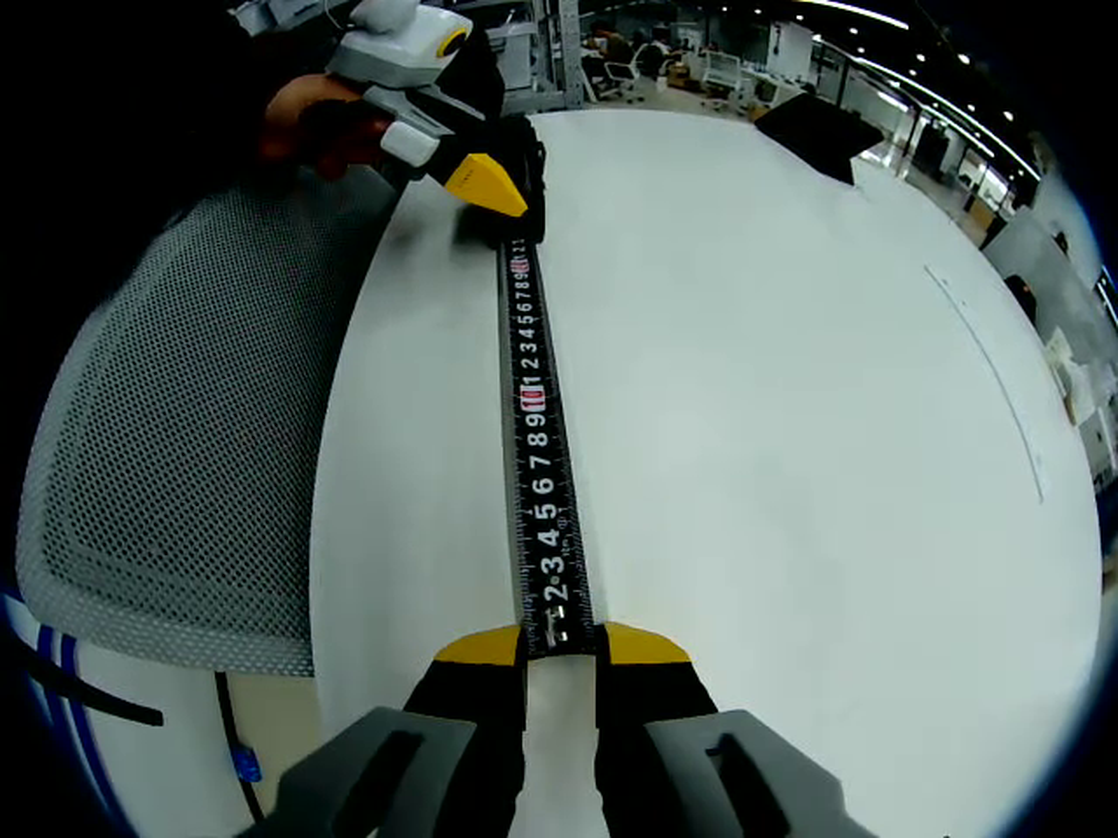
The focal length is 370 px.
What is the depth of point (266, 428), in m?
0.158
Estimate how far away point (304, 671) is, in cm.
11.5
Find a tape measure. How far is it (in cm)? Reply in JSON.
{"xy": [556, 615], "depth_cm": 10.7}
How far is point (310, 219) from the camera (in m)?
0.207
